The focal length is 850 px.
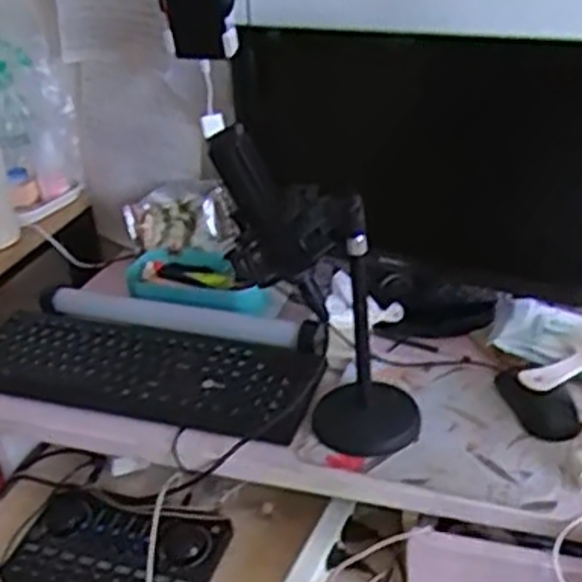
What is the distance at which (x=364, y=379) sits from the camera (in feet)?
3.056

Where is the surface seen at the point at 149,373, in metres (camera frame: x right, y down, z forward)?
(-0.168, 0.098, 1.012)

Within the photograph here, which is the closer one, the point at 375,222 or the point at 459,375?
the point at 459,375

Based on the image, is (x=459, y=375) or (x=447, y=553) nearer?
(x=447, y=553)

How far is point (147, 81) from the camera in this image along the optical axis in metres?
1.185

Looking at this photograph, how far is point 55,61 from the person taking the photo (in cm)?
128.7

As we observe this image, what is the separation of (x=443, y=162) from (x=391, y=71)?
0.428 ft

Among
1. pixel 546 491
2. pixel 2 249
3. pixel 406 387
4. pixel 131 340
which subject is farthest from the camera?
pixel 2 249

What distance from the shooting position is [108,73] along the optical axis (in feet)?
4.077

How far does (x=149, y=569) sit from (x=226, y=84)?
58.7cm

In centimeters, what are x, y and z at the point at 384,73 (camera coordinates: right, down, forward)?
(11.5, -26.9, 105.1)

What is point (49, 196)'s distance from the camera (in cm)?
131.0

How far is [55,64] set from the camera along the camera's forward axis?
127.7cm

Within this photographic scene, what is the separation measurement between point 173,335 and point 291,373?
0.563ft

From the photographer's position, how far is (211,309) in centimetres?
108.9

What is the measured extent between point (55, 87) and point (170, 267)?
13.72 inches

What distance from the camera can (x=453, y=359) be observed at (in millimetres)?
1015

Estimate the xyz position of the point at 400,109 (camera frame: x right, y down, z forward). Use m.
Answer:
(0.138, -0.227, 1.066)

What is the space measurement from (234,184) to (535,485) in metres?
0.407

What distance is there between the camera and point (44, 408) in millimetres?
986

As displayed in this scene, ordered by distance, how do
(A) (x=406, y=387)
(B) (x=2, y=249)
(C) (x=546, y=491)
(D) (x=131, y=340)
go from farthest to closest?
(B) (x=2, y=249)
(D) (x=131, y=340)
(A) (x=406, y=387)
(C) (x=546, y=491)

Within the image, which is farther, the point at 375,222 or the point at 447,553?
the point at 375,222

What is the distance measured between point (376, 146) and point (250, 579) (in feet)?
1.800
